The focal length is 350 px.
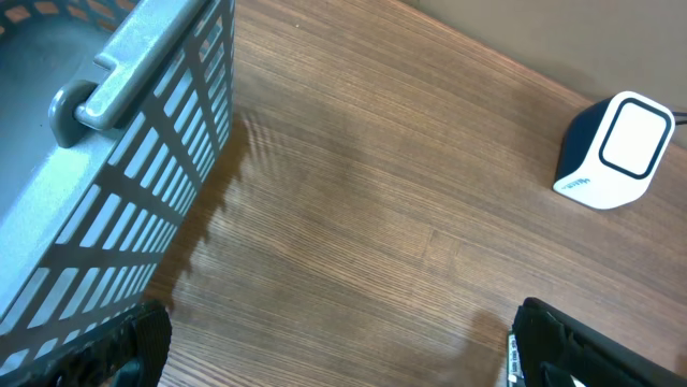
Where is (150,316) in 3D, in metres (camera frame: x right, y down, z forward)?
(-0.049, 0.031, 0.087)

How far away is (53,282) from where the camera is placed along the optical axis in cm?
12.8

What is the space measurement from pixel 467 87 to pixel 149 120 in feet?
1.374

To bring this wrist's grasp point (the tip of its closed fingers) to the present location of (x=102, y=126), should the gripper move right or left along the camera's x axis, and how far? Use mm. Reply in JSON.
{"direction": "left", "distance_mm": 71}

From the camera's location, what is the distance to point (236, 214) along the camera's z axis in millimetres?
375

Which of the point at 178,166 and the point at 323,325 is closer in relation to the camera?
the point at 178,166

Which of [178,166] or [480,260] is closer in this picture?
[178,166]

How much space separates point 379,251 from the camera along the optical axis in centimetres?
39.7

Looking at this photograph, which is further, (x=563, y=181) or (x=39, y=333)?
(x=563, y=181)

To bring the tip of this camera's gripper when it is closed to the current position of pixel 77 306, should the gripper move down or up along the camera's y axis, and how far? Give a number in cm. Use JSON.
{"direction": "down", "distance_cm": 2.1}

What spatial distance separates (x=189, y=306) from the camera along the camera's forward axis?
13.64 inches

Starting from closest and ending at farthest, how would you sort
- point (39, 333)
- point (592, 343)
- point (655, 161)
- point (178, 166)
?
point (592, 343)
point (39, 333)
point (178, 166)
point (655, 161)

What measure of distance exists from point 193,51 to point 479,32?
437 mm

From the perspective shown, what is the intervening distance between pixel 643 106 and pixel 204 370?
0.561 m

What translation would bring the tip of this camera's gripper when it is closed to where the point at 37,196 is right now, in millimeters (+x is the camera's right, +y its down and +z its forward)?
(-93, -33, 10)

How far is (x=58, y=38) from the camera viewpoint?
347mm

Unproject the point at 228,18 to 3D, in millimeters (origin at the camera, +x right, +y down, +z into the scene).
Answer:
(-71, -108, 212)

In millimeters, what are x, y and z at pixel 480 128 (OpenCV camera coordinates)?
(179, -87, 458)

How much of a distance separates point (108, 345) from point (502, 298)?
0.426m

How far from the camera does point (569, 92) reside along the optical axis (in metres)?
0.500

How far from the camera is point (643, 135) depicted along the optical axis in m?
0.404

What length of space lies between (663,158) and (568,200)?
189 mm

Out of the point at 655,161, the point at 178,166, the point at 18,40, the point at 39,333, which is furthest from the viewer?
the point at 655,161

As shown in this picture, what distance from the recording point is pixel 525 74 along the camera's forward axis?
0.492 metres

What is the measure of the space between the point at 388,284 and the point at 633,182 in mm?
316

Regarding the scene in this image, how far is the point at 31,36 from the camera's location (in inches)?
13.41

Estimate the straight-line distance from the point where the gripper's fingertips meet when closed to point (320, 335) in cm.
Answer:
29.4
